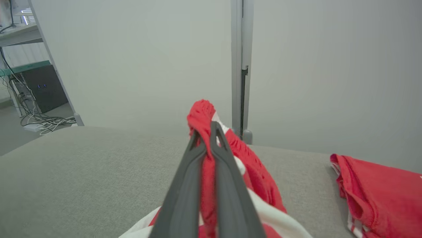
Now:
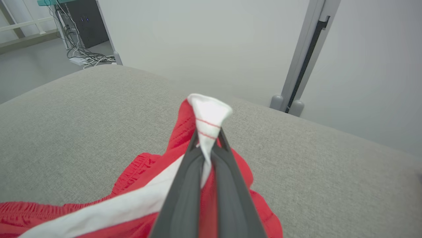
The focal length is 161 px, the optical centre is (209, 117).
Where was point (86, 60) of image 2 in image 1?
[43, 125]
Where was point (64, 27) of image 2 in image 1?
[18, 95]
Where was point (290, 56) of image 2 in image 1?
[230, 97]
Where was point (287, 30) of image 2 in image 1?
[222, 79]
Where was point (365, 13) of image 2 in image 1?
[270, 61]
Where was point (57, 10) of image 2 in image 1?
[11, 79]
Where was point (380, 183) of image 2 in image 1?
[296, 180]
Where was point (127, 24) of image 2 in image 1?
[87, 87]
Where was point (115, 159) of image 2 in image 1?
[80, 210]
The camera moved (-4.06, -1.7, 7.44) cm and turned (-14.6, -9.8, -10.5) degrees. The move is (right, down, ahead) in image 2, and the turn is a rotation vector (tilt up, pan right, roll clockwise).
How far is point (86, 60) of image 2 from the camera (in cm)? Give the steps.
Match in image 1: (43, 125)
Lens distortion: too large to triangulate
Depth ≈ 148.1 cm
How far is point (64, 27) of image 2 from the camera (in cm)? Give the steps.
Match in image 1: (18, 95)
Lens distortion: too large to triangulate
Depth ≈ 161.9 cm
